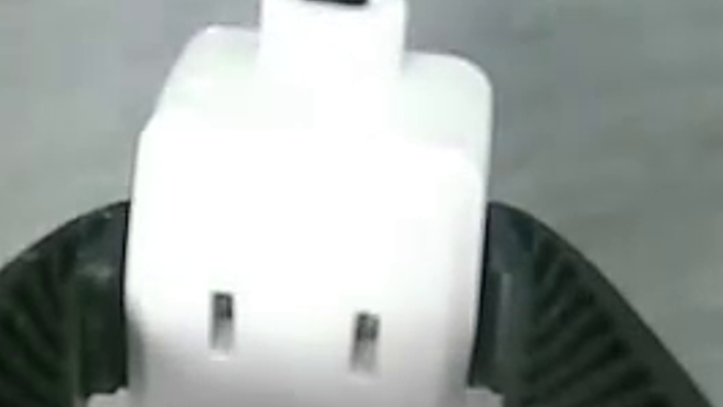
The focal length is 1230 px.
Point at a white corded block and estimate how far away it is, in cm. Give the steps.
Position in the image: (312, 178)
Edges: (127, 272), (475, 305)
Size in pixels = √((475 - 127)² + (305 - 272)²) = 350 px
Real size ≈ 3.3 cm
Depth = focal length · real size / size in pixels = 1230 · 3.3 / 350 = 11.6 cm
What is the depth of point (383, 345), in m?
0.115
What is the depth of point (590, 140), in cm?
22.5
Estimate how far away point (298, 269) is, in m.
0.114
